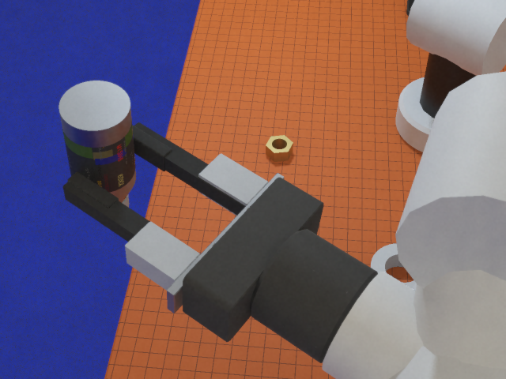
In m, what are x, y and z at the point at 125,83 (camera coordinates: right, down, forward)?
(-0.351, -0.293, 2.098)

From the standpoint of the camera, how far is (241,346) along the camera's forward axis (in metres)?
0.66

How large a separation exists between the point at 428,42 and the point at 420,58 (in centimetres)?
19.2

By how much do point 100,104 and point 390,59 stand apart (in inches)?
21.25

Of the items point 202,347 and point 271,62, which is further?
point 271,62

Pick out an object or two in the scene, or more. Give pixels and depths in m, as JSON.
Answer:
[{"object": "bottle", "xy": [100, 136], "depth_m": 0.457}]

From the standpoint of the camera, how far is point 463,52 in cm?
71.4

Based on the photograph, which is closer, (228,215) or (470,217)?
(470,217)

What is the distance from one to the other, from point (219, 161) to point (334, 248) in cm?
10.3

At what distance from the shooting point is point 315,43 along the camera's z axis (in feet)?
3.12

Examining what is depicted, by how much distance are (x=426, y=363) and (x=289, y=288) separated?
8.4 centimetres

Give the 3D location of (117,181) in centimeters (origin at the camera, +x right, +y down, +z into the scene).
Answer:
(-8.8, -0.5, 49.6)

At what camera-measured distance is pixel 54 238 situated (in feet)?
5.67

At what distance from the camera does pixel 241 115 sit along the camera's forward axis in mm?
861

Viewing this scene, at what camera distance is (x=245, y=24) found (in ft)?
3.22

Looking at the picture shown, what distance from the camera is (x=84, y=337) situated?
155.0 centimetres

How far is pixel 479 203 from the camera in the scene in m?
0.34

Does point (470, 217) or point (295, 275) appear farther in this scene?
point (295, 275)
